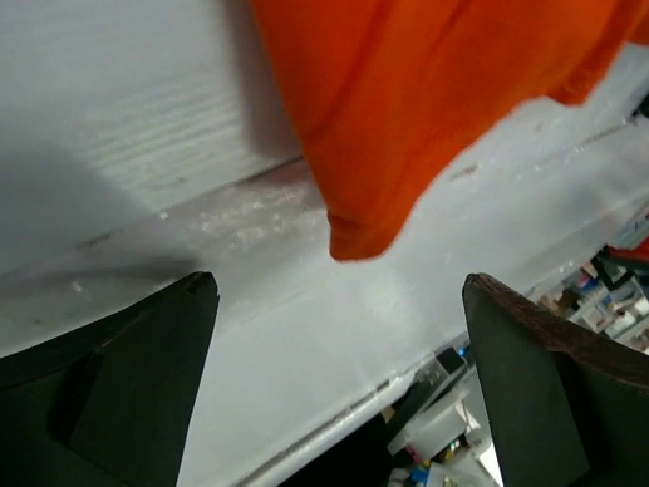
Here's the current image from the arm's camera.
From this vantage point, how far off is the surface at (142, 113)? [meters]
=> 0.102
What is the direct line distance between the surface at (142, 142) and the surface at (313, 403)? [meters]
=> 0.366
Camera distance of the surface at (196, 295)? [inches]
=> 5.3
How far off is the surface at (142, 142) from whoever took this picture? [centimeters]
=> 10.7
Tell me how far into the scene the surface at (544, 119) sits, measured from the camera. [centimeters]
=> 23.2
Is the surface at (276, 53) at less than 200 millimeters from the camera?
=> Yes.
